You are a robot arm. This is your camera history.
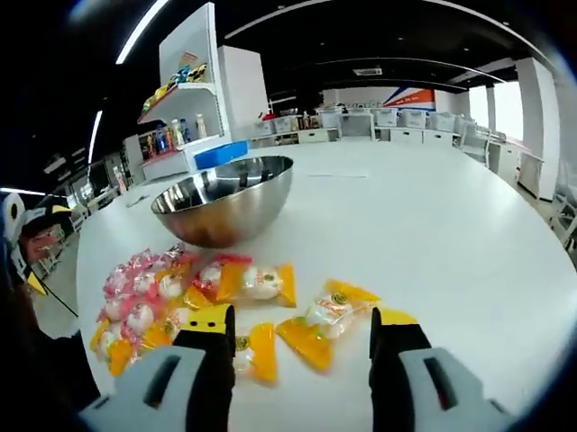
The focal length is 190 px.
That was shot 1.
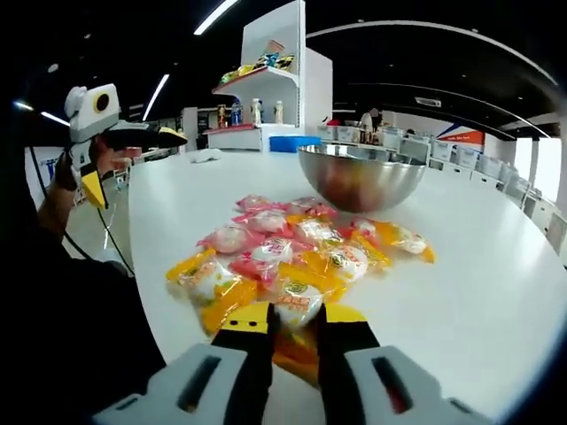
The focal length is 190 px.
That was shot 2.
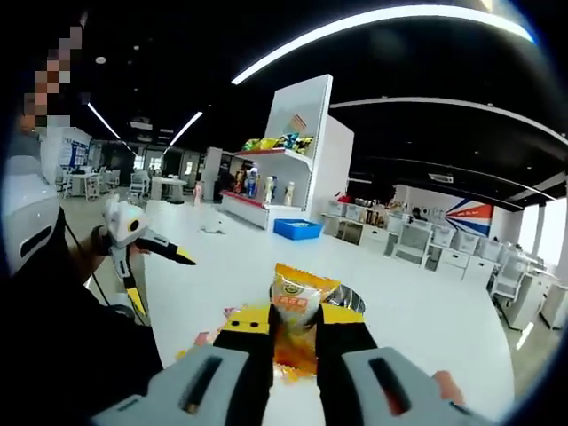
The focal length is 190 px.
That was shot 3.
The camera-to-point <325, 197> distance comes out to 329.4 cm.
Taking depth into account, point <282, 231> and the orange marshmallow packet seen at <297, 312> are 104.7 cm apart.
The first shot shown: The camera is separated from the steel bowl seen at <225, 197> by 15.2 cm.
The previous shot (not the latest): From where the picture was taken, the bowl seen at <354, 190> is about 20.3 cm away.
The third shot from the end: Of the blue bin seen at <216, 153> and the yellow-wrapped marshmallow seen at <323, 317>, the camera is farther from the blue bin.
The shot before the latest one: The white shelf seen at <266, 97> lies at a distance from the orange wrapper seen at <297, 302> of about 144.1 cm.
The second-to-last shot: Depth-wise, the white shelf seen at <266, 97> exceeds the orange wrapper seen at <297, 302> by 109.6 cm.
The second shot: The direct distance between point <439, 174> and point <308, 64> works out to 299.6 cm.
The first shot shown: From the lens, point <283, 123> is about 243.7 cm away.
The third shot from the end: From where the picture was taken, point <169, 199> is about 23.5 cm away.
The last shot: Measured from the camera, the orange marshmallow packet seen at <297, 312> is 9.5 cm away.
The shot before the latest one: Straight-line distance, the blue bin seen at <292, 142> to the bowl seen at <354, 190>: 80.6 cm.
